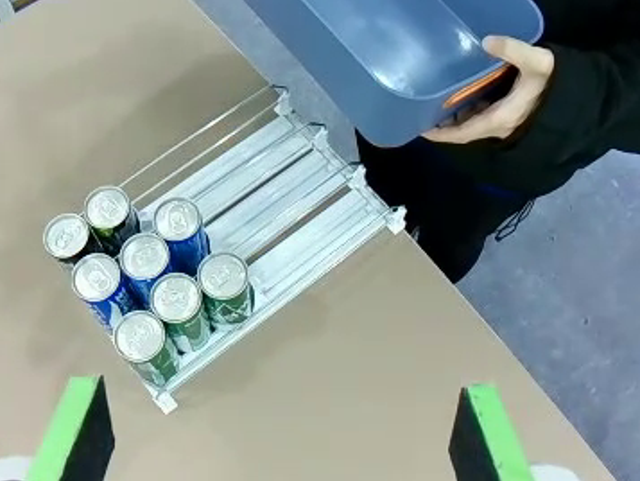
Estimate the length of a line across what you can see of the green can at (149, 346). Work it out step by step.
Actual span ≈ 4.8 cm
Edge pixels: (132, 364), (166, 330)
Apparent span = √((166 - 132)² + (364 - 330)²) = 48 px
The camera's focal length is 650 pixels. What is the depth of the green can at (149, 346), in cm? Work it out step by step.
Depth = focal length · actual span / apparent span = 650 · 4.8 / 48 = 65.0 cm
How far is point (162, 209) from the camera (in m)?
0.677
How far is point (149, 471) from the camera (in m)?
0.690
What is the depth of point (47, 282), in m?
0.787
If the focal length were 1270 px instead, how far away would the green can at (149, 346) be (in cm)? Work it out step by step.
Depth = focal length · actual span / apparent span = 1270 · 4.8 / 48 = 127.0 cm
